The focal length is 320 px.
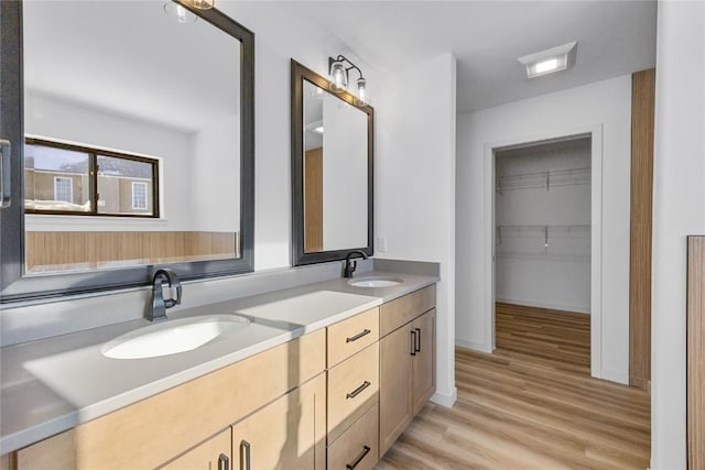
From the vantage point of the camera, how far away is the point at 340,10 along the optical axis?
1.80 meters

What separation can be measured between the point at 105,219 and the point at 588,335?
14.3 ft

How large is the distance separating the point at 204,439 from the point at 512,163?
513 cm

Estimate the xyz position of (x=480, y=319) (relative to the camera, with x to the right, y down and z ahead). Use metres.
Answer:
(1.25, 0.83, 3.12)

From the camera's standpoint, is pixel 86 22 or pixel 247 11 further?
pixel 247 11

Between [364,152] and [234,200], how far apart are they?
1.23 m

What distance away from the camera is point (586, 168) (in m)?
4.25

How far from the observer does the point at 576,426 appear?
1.93m

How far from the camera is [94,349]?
2.86 feet

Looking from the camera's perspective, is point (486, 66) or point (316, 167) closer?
point (316, 167)

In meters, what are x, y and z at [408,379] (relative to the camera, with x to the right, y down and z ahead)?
(0.32, 0.82, 1.83)

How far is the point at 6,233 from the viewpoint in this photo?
90cm

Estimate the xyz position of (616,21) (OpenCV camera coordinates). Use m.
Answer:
(1.53, -1.24, 1.86)

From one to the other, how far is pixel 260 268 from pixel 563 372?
2.62 metres

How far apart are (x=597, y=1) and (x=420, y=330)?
6.72ft

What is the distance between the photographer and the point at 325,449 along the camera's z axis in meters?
1.21

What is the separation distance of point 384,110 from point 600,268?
217cm

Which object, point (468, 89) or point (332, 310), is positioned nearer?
point (332, 310)

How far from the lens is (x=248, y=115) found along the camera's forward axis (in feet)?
5.10

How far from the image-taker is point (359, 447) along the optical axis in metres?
1.41

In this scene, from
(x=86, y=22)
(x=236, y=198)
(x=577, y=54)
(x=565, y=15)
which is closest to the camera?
(x=86, y=22)

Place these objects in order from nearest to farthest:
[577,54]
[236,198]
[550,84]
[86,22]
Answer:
[86,22] < [236,198] < [577,54] < [550,84]

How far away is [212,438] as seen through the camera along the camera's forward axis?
2.73 ft
